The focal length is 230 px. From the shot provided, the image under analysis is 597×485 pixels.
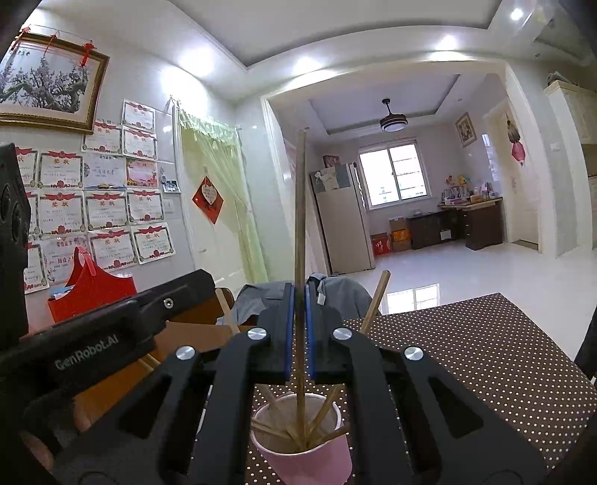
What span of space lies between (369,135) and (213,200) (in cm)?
388.7

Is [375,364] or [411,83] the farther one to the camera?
[411,83]

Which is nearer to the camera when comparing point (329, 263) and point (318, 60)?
point (318, 60)

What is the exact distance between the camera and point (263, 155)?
2279mm

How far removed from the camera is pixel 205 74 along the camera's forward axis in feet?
5.455

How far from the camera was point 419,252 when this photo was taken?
3705 mm

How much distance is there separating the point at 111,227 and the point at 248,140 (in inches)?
69.89

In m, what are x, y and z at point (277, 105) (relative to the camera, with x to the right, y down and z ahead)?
(-0.257, -1.457, 2.416)

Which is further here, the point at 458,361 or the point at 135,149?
the point at 135,149

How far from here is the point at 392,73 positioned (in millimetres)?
1974

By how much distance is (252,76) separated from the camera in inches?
76.35

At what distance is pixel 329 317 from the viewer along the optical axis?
0.093 metres

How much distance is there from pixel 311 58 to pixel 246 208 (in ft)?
5.467

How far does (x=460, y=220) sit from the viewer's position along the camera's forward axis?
11.648 ft

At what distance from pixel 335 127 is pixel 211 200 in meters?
3.126

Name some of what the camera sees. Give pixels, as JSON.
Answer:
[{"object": "red bag", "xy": [91, 283]}]

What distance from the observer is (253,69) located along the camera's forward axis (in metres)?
1.833

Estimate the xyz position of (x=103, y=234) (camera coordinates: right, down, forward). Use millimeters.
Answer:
(-940, 22, 807)
